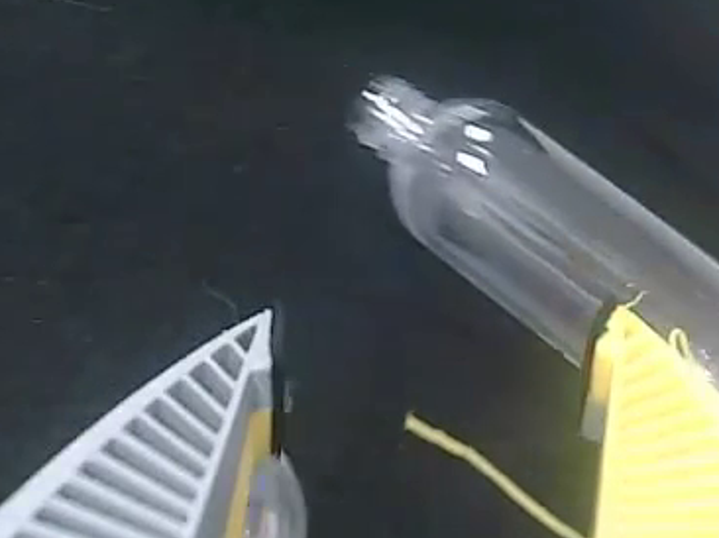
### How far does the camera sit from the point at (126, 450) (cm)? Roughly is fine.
About 10 cm.

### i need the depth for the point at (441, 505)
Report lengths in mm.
About 207 mm.

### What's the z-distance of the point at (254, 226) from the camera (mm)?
About 234 mm.

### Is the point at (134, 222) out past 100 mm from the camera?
Yes.

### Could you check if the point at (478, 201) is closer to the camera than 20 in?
Yes.

